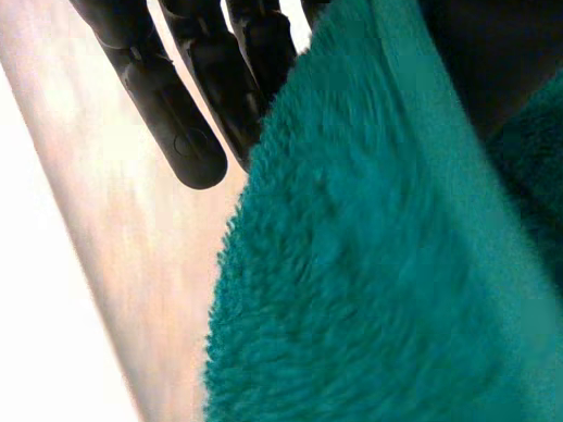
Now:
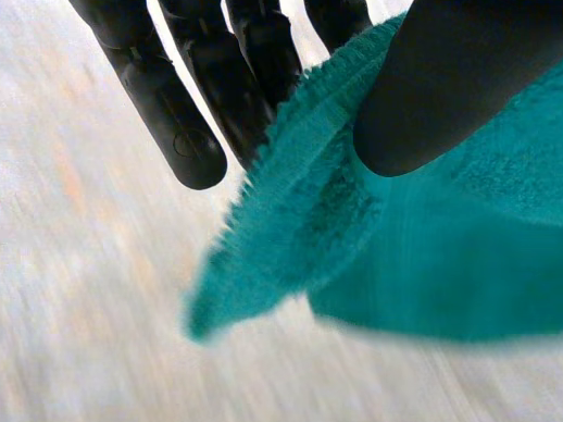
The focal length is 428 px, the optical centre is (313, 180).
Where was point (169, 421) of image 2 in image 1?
out of view
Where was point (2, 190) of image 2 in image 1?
[187, 238]
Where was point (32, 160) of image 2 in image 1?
[209, 202]
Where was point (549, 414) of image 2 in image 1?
out of view
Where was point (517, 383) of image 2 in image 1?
out of view
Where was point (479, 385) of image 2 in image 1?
out of view
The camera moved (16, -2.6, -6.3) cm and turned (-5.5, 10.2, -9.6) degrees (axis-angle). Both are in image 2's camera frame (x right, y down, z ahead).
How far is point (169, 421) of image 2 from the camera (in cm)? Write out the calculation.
Same point in image 1: out of view, so can't triangulate
Depth by eye ≈ 51.3 cm
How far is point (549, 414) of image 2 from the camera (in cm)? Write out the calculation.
Same point in image 1: out of view, so can't triangulate
Depth by eye ≈ 55.4 cm
